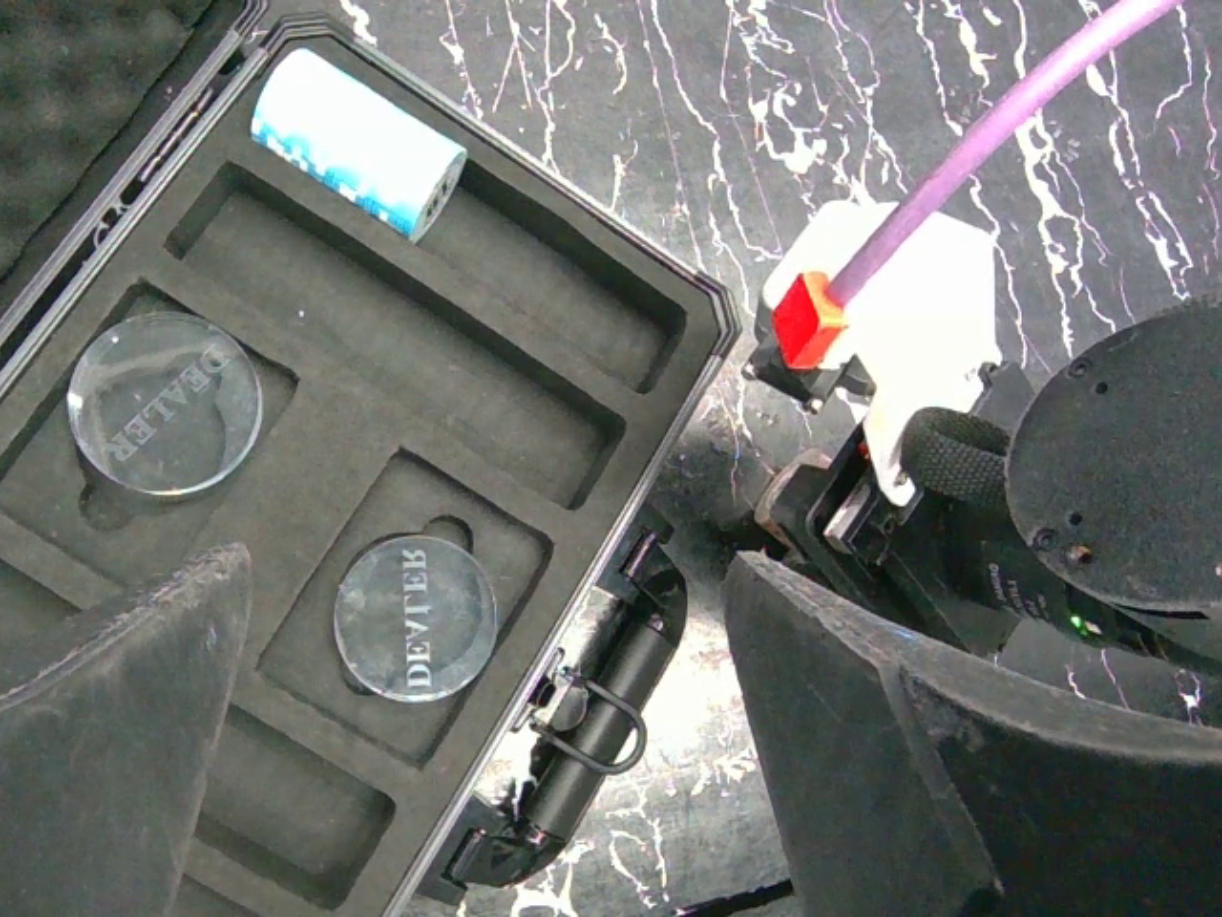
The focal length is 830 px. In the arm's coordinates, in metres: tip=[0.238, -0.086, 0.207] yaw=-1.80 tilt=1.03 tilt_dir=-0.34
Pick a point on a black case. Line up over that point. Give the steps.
Black case: at (485, 362)
Spot straight below the gripper: (412, 574)
Gap right in the image ≈ 0.028 m
Gap up in the image ≈ 0.082 m
Image right, in the arm's axes = (cos(yaw), sin(yaw)) = (cos(-1.80), sin(-1.80)) = (-0.227, -0.974)
Image up, in the arm's axes = (-sin(yaw), cos(yaw)) = (0.974, -0.227)
Move = gap right · image right + gap up · image up = 0.028 · (-0.227, -0.974) + 0.082 · (0.974, -0.227) = (0.074, -0.046) m
Goal = tip + move = (0.238, -0.086) + (0.074, -0.046) = (0.312, -0.132) m
Length of the move = √(0.074² + (-0.046)²) = 0.087 m
Lined up to begin with (within 0.02 m)? 0.087 ≥ 0.02, so no
